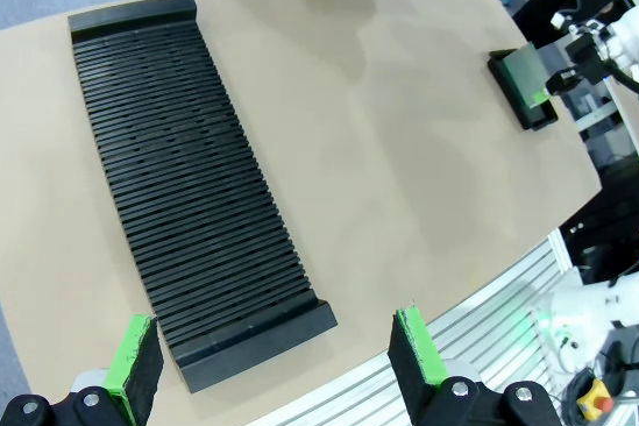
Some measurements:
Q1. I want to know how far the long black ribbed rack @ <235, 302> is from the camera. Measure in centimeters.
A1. about 45.1 cm

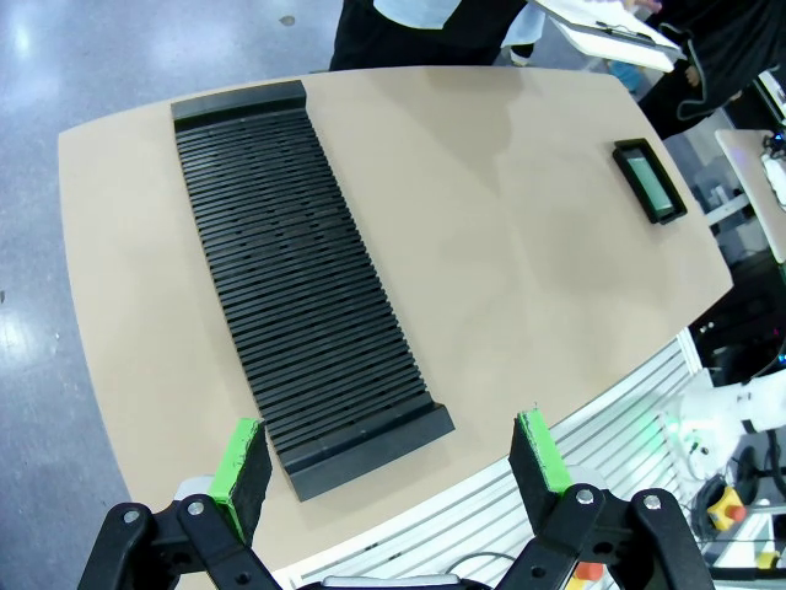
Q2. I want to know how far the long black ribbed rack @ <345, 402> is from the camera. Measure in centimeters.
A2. about 45.0 cm

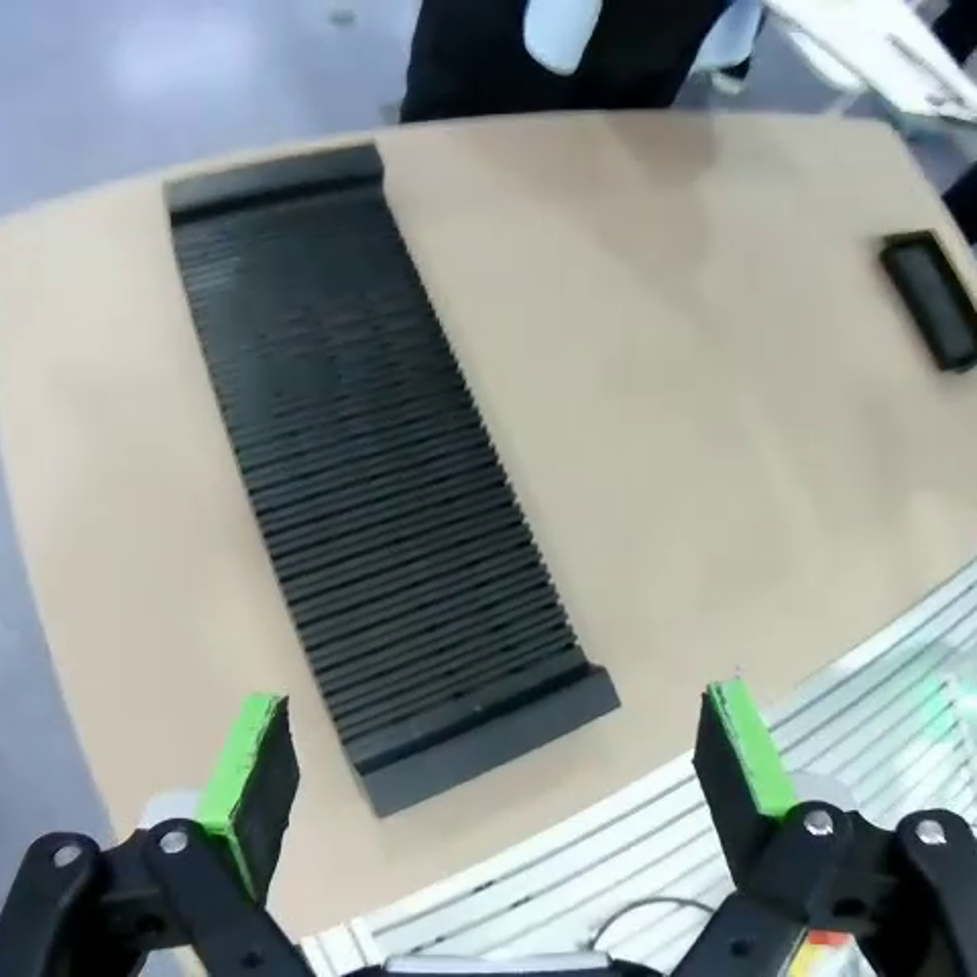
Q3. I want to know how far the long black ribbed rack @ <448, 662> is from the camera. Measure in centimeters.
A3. about 47.9 cm

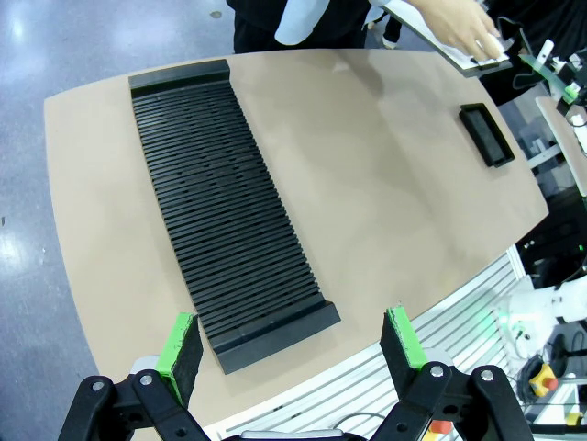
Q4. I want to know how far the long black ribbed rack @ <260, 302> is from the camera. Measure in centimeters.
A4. about 45.0 cm

